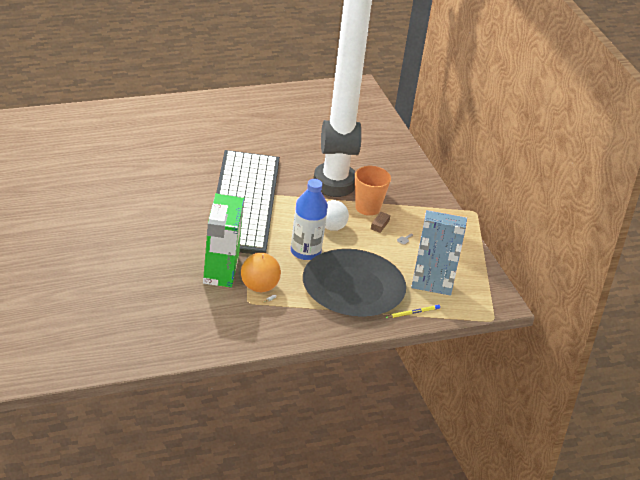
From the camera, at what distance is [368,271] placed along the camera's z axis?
10.343 ft

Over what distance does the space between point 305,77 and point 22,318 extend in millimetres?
2619

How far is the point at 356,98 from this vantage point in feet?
10.633

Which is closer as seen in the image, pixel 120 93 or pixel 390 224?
pixel 390 224

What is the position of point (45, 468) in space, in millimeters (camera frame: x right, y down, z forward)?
(-703, 585, 3762)

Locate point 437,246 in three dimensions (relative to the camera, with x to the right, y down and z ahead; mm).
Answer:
(244, 14, 3052)

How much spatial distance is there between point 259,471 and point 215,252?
100.7 cm

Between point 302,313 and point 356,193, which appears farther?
point 356,193

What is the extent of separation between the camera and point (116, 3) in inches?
221.97

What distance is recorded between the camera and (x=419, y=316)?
3.062 meters

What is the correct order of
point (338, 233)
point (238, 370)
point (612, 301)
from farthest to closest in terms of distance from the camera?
point (612, 301)
point (338, 233)
point (238, 370)

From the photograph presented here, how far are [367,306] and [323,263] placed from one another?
154 millimetres

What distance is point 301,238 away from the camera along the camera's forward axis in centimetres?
313.3

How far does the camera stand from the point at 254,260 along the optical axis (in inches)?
119.17

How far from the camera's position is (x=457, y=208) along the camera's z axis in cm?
337.7

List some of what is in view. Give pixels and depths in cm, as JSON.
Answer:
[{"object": "cup", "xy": [370, 189], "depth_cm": 325.7}, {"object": "keyboard", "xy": [257, 192], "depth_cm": 330.8}]

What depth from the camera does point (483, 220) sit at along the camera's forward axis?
3.611 metres

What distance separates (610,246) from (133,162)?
3.601ft
